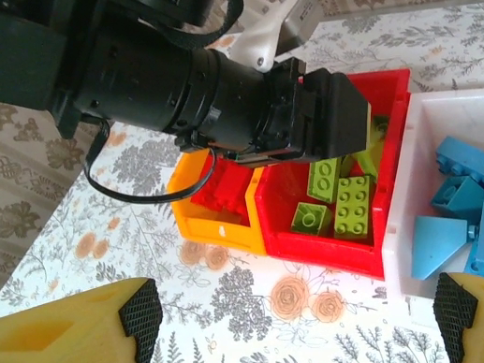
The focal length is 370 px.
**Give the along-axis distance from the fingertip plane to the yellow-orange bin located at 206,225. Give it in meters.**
about 0.255 m

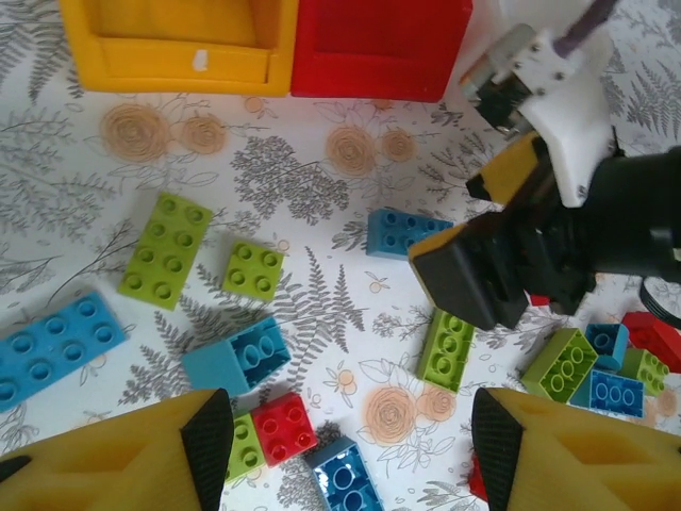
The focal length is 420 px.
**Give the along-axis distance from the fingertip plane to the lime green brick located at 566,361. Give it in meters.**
about 0.191 m

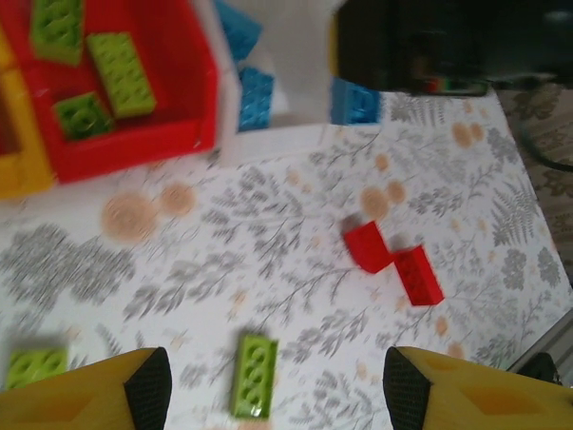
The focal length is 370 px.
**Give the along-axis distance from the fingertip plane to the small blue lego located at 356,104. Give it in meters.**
about 0.181 m

